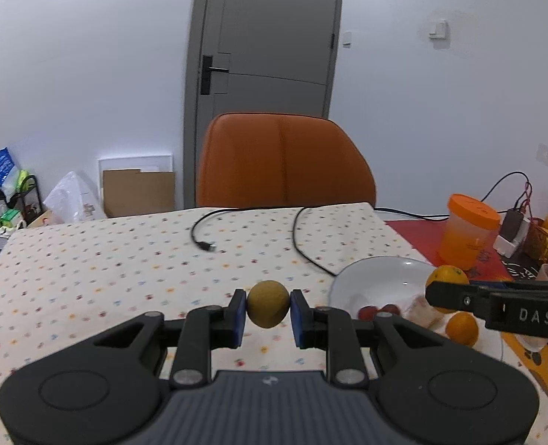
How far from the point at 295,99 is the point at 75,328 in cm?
164.5

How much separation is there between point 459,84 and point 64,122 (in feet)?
6.364

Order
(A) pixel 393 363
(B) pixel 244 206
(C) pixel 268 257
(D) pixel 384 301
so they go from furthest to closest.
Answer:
(B) pixel 244 206, (C) pixel 268 257, (D) pixel 384 301, (A) pixel 393 363

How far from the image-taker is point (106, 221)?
1.316ft

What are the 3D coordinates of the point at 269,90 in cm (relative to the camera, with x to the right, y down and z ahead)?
(-2.3, -78.3, 150.3)

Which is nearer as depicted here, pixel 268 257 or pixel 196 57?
pixel 268 257

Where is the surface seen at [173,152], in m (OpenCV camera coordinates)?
(-0.587, -0.412, 1.508)

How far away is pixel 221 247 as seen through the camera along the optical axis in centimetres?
37.7

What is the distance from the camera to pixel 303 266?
0.357 meters

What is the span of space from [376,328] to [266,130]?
1.903 feet

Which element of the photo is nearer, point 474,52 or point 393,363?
point 393,363

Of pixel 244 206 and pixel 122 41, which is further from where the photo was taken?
pixel 122 41

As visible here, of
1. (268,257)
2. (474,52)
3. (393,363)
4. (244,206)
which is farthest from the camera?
(474,52)

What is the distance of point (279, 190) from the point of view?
64.6cm

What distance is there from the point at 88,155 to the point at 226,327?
1.699 m

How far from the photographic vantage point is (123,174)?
55.11 inches

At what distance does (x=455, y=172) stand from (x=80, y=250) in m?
1.097

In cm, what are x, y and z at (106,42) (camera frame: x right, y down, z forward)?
(-92.1, -100.8, 107.9)

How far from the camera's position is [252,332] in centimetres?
25.1

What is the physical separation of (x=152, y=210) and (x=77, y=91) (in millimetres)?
876

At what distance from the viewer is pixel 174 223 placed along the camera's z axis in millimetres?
417

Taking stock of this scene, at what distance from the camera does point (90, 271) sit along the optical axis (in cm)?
29.1

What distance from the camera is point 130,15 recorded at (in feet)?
3.437
